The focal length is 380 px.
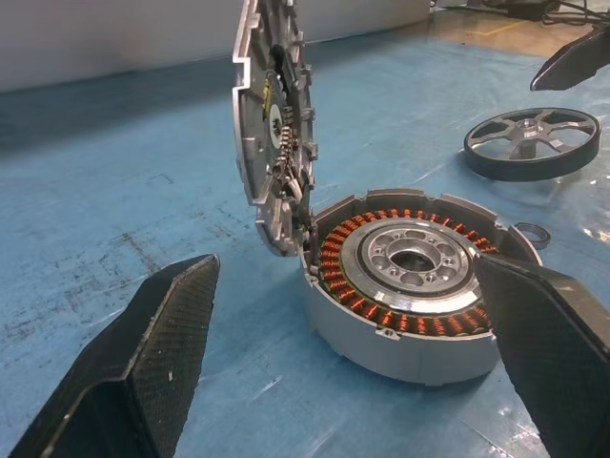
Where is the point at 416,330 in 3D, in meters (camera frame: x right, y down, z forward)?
(0.038, 0.034, 0.131)

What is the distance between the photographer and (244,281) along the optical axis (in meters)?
0.19

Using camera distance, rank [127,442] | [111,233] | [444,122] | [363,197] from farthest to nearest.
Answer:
[444,122]
[111,233]
[363,197]
[127,442]

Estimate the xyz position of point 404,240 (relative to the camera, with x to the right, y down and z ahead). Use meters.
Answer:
(0.044, 0.003, 0.168)

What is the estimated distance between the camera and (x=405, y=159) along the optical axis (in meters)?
0.30

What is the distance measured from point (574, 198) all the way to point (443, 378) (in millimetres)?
186

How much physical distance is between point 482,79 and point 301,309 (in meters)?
0.45

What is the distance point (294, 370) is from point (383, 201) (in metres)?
0.09

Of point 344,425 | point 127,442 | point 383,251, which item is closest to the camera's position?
point 127,442

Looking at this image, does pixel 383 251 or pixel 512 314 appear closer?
pixel 512 314

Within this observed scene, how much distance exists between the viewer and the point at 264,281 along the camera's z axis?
19.1cm

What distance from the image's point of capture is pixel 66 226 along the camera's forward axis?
0.770 feet

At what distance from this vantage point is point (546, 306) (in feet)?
0.24

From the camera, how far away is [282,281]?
19.0 cm

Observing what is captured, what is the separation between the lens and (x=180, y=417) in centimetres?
7.6

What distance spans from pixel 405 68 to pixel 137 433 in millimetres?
561

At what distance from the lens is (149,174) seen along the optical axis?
287mm

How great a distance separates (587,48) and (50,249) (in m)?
0.35

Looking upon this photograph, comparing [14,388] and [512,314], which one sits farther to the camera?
[14,388]

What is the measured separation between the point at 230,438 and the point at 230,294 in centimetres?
7.0

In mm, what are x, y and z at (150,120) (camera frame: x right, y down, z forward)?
(-157, -114, 376)

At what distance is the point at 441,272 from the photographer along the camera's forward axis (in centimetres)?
15.3
